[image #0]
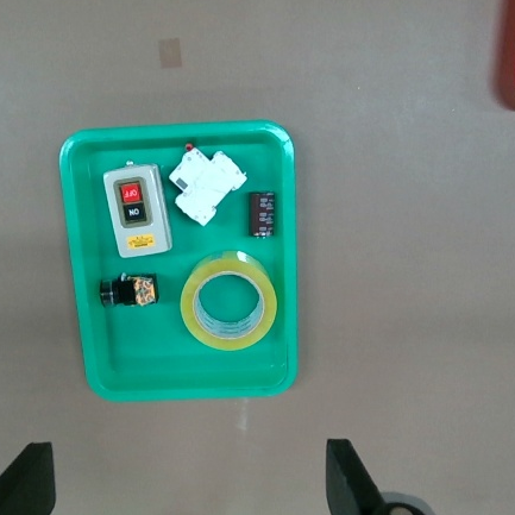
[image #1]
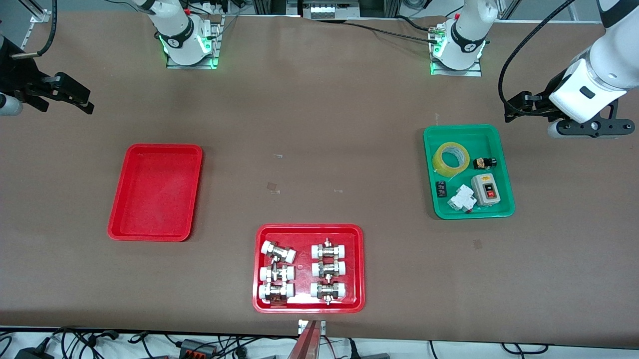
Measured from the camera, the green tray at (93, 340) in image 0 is 0.566 m away.
